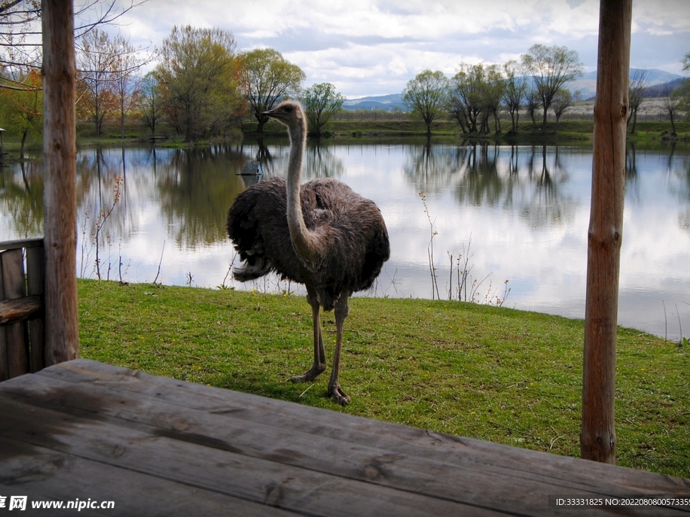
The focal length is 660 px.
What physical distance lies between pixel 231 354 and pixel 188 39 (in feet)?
177

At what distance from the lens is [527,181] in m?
33.8

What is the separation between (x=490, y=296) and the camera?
14.2m

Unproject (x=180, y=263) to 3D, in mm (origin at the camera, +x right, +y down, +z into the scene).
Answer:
(-3952, 126, 15712)

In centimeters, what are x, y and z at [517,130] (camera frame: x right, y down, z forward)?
(2067, -1531, 7850)

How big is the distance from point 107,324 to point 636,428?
603 centimetres

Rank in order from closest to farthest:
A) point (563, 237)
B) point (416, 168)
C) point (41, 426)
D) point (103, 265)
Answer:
point (41, 426) → point (103, 265) → point (563, 237) → point (416, 168)

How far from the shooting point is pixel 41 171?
114 ft

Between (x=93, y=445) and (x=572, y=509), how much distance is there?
73.5 inches

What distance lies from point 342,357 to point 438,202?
19.2m

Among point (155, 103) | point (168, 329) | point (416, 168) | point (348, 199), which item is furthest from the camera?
point (155, 103)

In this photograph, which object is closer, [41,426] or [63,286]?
[41,426]

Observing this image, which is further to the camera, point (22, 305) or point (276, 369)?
point (276, 369)

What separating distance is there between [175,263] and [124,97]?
157 ft

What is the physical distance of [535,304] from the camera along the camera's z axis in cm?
1341

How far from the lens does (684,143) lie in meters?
60.1

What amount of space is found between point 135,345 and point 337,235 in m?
2.99

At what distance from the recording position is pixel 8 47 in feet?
32.8

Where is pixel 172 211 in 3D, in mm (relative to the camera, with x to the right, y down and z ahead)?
(-6154, -1662, 23293)

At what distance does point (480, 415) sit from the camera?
19.5 ft

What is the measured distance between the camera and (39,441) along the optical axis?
2702 millimetres

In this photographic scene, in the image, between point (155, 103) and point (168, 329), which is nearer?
point (168, 329)

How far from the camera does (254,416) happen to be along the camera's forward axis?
118 inches
